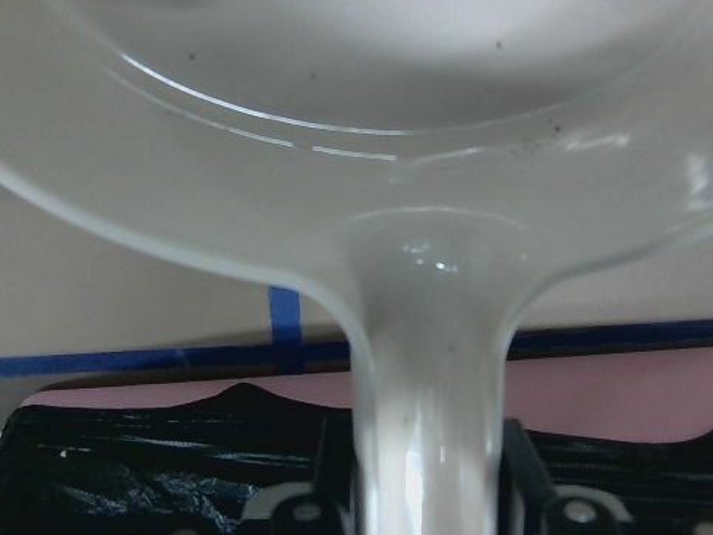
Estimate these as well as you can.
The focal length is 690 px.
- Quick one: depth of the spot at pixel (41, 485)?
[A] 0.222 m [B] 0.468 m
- A
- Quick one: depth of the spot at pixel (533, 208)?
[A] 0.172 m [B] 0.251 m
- A
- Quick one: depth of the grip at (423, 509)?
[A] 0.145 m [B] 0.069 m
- A
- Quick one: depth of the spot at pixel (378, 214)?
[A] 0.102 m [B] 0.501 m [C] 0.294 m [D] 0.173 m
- D
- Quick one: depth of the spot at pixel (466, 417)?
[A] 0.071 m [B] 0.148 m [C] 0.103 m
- B
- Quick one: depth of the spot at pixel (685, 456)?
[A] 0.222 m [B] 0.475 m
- A
